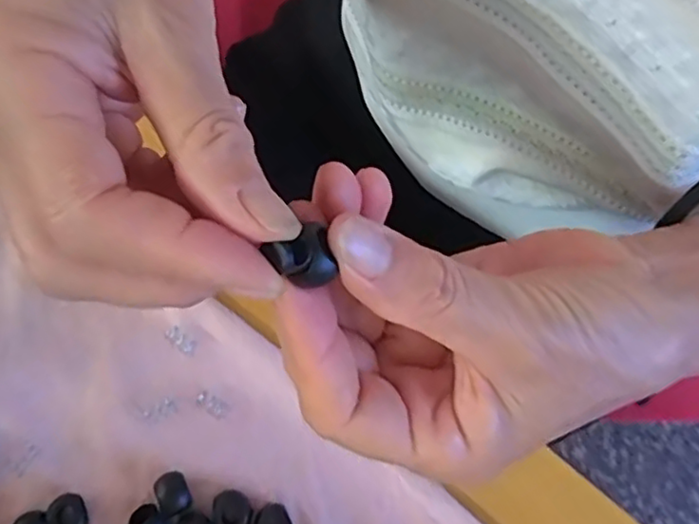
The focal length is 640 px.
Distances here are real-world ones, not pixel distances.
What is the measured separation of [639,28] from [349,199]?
0.435ft

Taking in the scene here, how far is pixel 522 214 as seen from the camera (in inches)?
13.78

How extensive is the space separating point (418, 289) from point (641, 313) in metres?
0.069

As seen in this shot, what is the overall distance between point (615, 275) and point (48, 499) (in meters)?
0.216

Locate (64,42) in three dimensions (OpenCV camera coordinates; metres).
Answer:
(-0.064, -0.050, 0.135)

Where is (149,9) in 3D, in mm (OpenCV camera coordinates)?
(-48, -61, 145)

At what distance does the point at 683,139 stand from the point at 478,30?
95mm

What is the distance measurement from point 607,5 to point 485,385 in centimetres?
14.4

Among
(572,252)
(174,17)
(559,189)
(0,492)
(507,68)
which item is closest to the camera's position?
(174,17)

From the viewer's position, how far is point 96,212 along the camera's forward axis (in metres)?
0.129

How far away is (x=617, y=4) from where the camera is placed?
0.750 ft

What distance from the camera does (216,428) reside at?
26.1 cm

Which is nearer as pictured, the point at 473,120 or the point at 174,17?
the point at 174,17

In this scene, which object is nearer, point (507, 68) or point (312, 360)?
point (312, 360)

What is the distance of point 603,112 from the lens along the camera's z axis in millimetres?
271

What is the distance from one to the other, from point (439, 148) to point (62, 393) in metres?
0.219

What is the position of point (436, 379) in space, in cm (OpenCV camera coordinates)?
(2.4, 3.3, 19.4)

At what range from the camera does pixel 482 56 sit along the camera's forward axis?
298 mm

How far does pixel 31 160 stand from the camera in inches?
5.04

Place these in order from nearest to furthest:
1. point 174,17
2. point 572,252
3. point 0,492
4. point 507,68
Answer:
point 174,17
point 572,252
point 0,492
point 507,68

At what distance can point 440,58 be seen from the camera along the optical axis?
311mm

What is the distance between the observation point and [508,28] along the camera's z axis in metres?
0.278

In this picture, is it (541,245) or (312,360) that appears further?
(541,245)
